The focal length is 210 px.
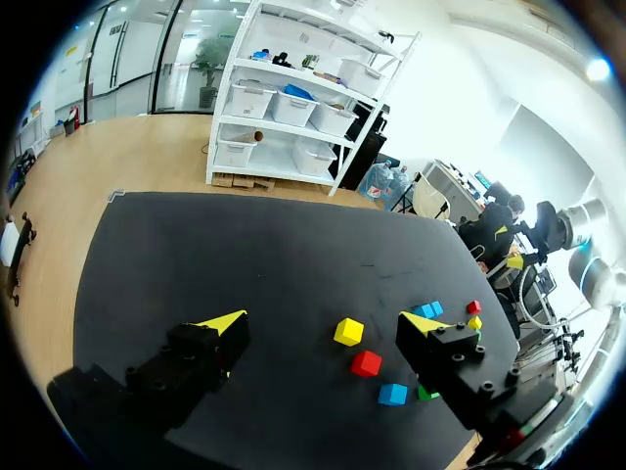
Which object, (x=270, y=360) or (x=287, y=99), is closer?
(x=270, y=360)

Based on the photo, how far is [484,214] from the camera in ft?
4.95

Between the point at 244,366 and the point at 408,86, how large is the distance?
279.8cm

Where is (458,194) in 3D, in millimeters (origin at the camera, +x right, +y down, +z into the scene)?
(2013, -668, 2521)

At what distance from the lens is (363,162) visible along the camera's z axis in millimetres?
1818

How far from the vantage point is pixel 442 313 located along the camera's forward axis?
1.356ft

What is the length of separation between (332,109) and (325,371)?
4.895ft

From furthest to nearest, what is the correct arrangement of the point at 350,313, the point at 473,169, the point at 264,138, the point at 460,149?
the point at 473,169 > the point at 460,149 > the point at 264,138 > the point at 350,313

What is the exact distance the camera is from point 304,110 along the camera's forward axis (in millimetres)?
1194

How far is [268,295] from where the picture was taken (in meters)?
0.29

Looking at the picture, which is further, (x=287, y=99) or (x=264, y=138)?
(x=264, y=138)

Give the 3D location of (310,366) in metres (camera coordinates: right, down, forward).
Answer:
(-0.016, 0.171, 0.240)

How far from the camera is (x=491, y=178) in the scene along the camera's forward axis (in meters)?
2.75

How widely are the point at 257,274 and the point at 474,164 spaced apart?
161.00 inches

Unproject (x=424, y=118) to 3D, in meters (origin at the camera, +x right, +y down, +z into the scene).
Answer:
(1.367, -1.604, 2.152)

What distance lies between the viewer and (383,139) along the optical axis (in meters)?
1.65

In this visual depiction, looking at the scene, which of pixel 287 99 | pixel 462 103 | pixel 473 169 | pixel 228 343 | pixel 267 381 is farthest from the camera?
pixel 473 169

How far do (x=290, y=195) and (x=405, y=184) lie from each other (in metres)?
1.17

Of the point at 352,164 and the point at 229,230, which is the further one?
the point at 352,164

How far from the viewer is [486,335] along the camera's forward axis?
1.392ft

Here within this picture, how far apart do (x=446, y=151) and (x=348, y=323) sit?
10.938 feet

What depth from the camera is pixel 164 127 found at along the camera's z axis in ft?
5.28

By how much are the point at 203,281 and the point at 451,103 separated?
3318 millimetres
